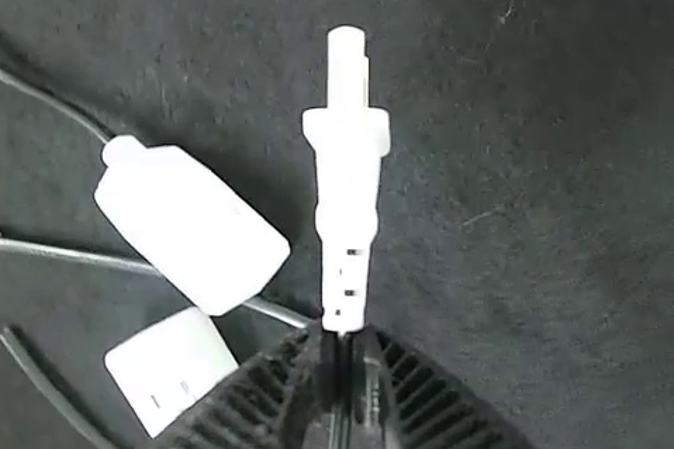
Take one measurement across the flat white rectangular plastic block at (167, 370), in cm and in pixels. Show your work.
Real size ≈ 3.6 cm
Endpoints: (126, 397), (219, 337)
Size in pixels = sqrt((219 - 126)^2 + (397 - 337)^2) = 111 px
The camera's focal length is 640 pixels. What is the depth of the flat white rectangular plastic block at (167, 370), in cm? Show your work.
Depth = focal length * real size / size in pixels = 640 * 3.6 / 111 = 20.8 cm
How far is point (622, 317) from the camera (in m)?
0.171
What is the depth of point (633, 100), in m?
0.154
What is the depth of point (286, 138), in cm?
17.9
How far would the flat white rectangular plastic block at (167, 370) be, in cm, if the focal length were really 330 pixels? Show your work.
Depth = focal length * real size / size in pixels = 330 * 3.6 / 111 = 10.7 cm
